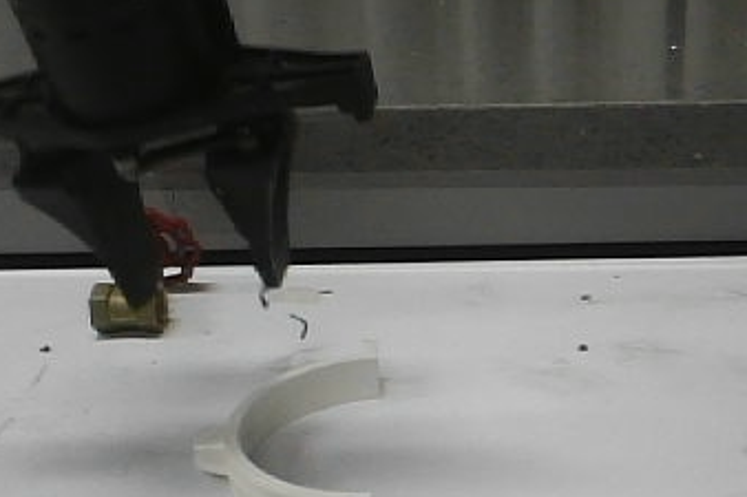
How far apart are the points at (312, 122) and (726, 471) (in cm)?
32.2
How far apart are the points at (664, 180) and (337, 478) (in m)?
0.303
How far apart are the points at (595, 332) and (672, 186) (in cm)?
13.1
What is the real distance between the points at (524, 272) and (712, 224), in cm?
11.9
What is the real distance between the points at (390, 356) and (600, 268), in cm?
16.2
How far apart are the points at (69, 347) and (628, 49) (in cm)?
85.0
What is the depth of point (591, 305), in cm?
60.0
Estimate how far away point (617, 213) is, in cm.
65.9
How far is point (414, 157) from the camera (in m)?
0.627
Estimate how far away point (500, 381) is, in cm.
52.1
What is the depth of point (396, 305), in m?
0.604
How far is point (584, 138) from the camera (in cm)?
62.2
